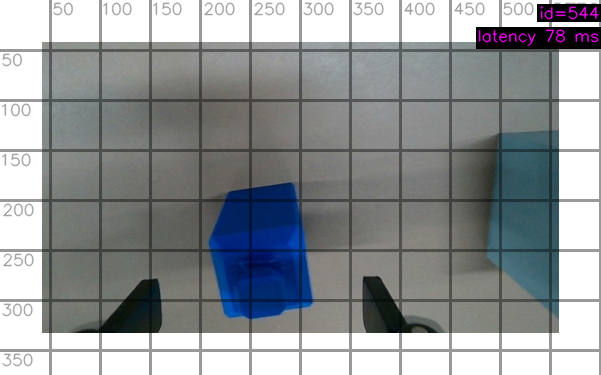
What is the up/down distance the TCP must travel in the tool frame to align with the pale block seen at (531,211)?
Up by 0.7 in
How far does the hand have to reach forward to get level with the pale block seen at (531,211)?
1.6 in
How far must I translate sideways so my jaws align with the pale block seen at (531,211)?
Right by 5.9 in
